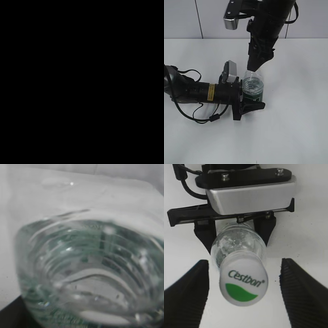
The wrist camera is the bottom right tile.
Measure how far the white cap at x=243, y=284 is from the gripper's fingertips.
1.4cm
